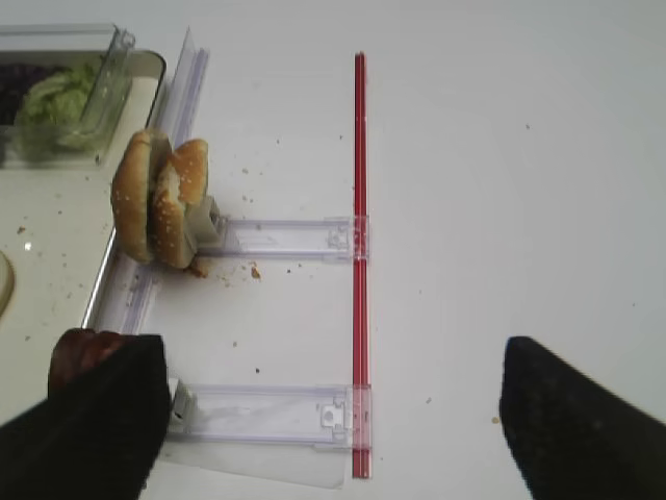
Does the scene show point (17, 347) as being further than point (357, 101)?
No

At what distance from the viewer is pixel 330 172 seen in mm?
442

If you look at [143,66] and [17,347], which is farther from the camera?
[143,66]

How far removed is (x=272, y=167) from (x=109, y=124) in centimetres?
15.2

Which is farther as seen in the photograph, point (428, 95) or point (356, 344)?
point (428, 95)

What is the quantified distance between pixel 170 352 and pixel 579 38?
0.508 m

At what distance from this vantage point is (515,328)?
359 mm

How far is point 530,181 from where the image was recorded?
17.06 inches

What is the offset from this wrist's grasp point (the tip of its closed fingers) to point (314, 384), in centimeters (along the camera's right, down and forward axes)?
(-1.4, 6.7, 21.8)

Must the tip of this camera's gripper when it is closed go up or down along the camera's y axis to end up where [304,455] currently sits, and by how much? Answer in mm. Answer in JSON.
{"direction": "down", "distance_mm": 103}

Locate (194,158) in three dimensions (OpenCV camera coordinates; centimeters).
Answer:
(-9.5, -5.1, 34.2)

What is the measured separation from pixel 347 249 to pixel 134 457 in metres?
0.301

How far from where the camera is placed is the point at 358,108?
19.07 inches

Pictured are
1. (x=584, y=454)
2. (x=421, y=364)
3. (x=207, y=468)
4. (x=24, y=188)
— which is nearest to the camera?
(x=584, y=454)

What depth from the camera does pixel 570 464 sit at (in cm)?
8.9

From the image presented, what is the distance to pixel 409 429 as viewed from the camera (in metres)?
0.322

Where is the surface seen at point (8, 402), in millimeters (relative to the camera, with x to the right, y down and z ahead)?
(-213, 110, 334)

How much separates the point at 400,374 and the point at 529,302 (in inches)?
4.35

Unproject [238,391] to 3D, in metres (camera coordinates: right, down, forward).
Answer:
(-0.064, 0.103, 0.336)

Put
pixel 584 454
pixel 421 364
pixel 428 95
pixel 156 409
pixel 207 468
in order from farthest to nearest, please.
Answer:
pixel 428 95, pixel 421 364, pixel 207 468, pixel 156 409, pixel 584 454

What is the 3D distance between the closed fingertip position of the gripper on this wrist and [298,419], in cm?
22.4

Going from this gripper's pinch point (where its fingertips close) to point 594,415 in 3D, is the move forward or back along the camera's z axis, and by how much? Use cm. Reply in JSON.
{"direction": "back", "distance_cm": 3.6}

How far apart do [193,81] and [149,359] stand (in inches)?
17.76

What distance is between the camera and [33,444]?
7.4 centimetres

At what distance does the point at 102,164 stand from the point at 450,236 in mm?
305

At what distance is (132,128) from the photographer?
1.546 feet

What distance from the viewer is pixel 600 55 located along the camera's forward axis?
0.526 meters
